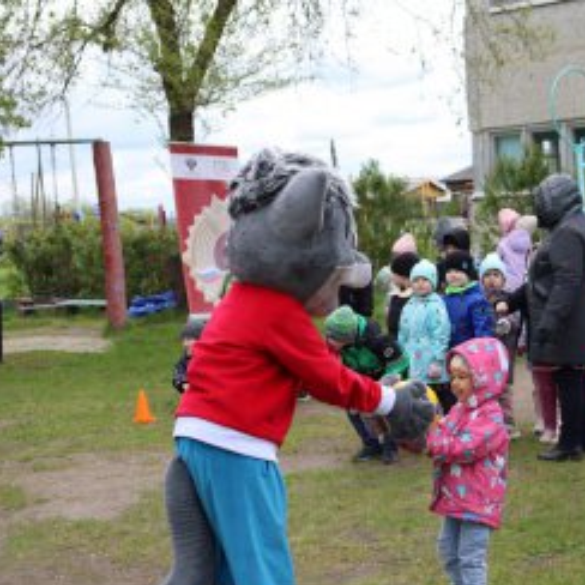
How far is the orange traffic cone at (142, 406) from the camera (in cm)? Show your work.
Edge pixels: (139, 391), (150, 423)
Physical size ~ 31.8 cm
Size in pixels = sqrt((150 - 139)**2 + (423 - 391)**2) = 34 px
Focal length ~ 1310 px
Distance = focal length * physical size / size in pixels = 1310 * 31.8 / 34 = 1225.2 cm
